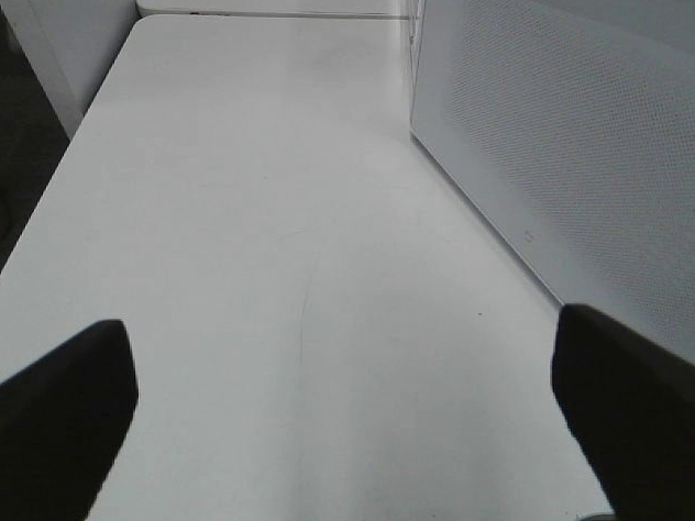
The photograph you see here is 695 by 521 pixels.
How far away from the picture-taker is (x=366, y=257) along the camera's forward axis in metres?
0.47

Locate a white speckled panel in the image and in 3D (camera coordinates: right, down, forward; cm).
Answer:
(567, 141), at (14.5, -7.9, 35.6)

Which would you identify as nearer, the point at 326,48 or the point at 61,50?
the point at 61,50

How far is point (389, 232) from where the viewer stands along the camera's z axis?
0.48 metres

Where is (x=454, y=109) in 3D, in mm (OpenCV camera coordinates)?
(93, -131, 468)

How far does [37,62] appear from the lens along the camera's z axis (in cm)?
55.0

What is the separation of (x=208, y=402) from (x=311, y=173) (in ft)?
0.80

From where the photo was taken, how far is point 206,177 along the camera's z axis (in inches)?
20.75

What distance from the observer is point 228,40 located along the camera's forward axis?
678 mm

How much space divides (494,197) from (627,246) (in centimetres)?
13.9

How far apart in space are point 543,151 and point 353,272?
17.6 centimetres

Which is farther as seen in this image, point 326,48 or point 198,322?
point 326,48

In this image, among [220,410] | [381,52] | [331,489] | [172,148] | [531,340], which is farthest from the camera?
[381,52]

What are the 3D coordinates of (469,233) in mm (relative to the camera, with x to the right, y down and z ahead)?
(108, -24, 482)

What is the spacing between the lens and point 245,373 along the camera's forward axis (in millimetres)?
401

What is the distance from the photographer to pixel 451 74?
455mm

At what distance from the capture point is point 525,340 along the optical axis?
41.7 centimetres

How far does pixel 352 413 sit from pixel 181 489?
0.12 metres
